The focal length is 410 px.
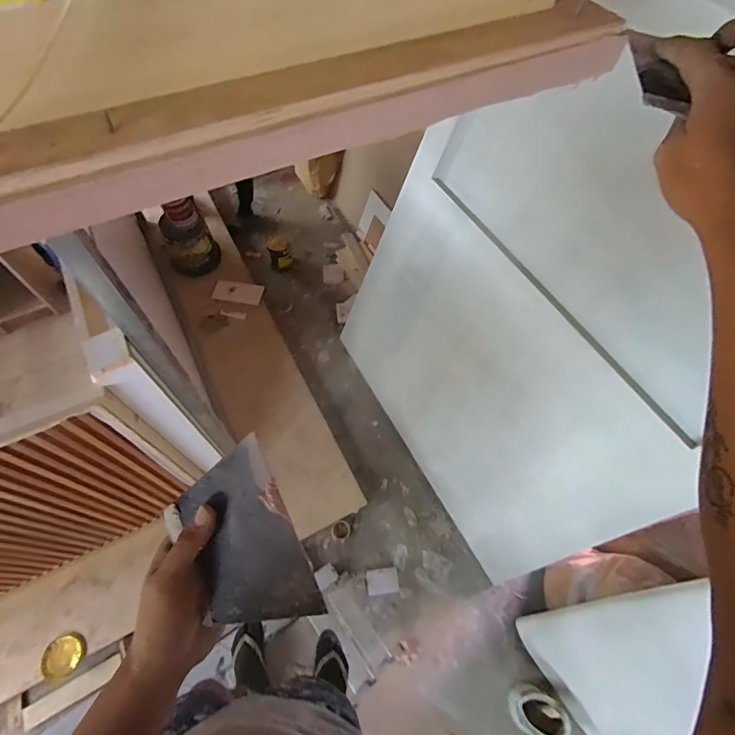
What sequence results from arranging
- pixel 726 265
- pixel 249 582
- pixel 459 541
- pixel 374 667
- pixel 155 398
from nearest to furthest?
pixel 726 265, pixel 249 582, pixel 155 398, pixel 374 667, pixel 459 541

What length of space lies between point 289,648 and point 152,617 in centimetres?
121.1

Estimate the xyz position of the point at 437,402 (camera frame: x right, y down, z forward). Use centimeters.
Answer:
(35.8, 18.0, 208.0)

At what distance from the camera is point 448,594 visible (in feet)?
6.45

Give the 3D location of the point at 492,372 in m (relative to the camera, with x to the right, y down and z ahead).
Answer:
(0.554, 0.024, 1.820)

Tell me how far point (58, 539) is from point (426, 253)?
1.93m

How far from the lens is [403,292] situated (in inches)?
80.44

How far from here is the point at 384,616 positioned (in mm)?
1900

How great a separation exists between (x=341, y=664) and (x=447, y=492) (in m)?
1.01

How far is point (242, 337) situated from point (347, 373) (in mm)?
696

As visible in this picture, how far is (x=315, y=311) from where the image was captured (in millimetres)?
2712

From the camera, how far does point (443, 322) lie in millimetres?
1960

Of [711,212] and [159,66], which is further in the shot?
[711,212]

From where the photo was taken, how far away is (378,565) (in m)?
2.04

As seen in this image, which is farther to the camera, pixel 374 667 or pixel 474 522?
pixel 474 522

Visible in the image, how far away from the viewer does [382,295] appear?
212.0 cm

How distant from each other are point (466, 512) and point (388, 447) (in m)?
0.51

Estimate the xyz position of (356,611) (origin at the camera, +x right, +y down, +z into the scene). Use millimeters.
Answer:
(-47, 1027, 1724)

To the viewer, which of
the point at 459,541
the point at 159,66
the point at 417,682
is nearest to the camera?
the point at 159,66

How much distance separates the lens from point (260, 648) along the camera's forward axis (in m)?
1.28

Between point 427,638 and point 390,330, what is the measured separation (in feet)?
4.83

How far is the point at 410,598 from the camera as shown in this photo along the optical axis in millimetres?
1948
